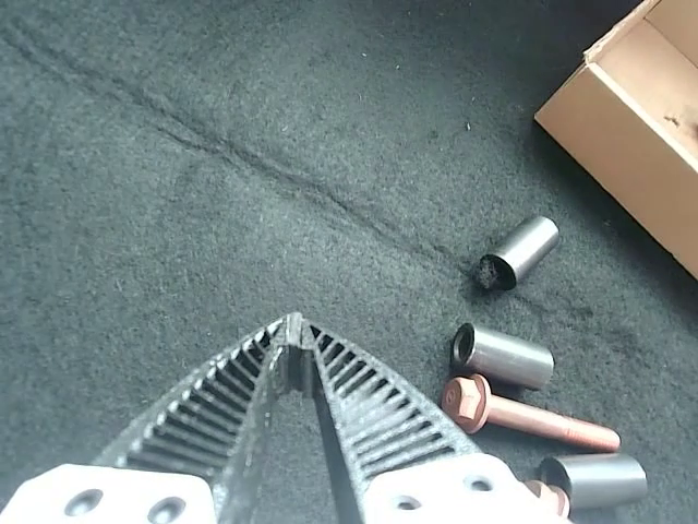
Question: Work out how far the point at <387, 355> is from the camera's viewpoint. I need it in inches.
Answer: 9.7 inches

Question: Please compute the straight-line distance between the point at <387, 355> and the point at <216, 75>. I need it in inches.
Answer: 7.3 inches

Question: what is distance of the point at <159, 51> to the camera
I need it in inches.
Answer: 11.2 inches

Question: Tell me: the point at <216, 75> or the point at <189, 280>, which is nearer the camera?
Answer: the point at <189, 280>

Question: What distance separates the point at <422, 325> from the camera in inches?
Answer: 10.2 inches

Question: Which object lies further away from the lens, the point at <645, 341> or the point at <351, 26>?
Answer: the point at <351, 26>

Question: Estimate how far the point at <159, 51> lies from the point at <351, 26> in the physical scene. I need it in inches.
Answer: 5.0 inches

